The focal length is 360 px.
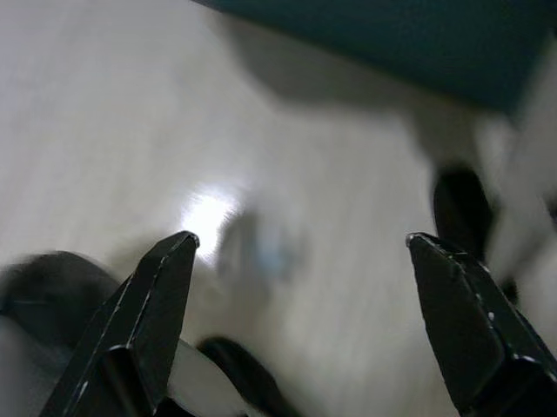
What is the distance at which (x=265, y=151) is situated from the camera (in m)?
0.463

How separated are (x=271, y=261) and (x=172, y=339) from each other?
0.365m

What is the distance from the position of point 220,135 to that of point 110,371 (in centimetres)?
40.9

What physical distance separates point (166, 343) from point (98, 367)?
21mm

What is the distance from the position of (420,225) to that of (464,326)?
0.429m

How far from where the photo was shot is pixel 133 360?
6.8cm

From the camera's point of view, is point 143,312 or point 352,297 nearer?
point 143,312

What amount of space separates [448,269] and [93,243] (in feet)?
1.359

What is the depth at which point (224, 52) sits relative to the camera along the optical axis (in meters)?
0.465

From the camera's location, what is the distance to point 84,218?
0.410 meters

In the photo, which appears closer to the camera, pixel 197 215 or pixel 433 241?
pixel 433 241

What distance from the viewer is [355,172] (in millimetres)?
482

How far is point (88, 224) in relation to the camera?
410 mm

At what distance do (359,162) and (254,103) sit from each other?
6.36 inches

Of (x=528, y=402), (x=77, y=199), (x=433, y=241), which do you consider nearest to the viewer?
(x=528, y=402)

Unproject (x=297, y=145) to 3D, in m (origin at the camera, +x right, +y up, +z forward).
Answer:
(0.021, 0.081, 0.471)

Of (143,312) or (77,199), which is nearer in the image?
(143,312)

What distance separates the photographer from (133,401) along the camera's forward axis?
7.3 cm

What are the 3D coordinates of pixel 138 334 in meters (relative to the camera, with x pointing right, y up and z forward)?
(-0.028, -0.025, 0.069)

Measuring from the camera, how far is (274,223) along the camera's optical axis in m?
0.458

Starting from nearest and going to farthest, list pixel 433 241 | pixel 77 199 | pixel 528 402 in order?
pixel 528 402
pixel 433 241
pixel 77 199

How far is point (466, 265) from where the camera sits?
3.28 inches

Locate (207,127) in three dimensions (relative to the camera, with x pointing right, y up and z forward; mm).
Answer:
(-94, 101, 451)
